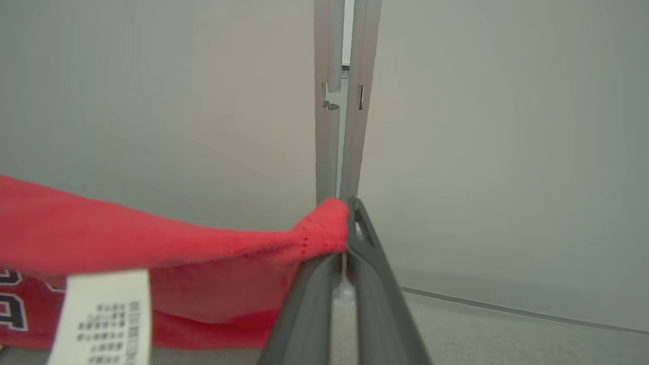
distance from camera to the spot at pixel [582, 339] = 10 in.
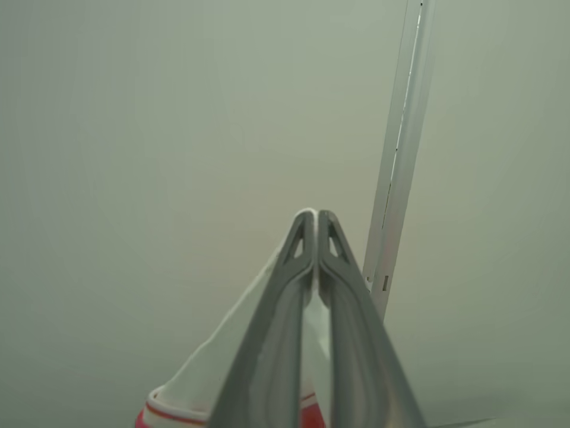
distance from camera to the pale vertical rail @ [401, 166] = 22 in.
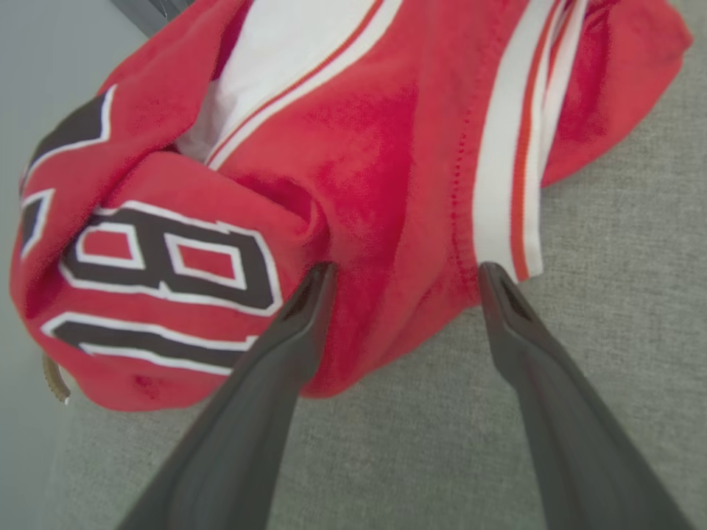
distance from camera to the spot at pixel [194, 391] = 5 in.
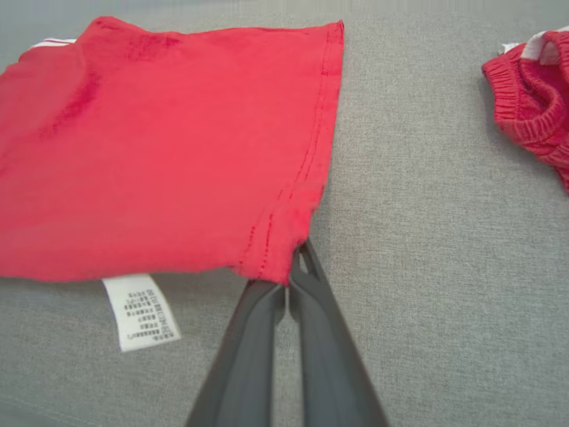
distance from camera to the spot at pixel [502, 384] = 7 in.
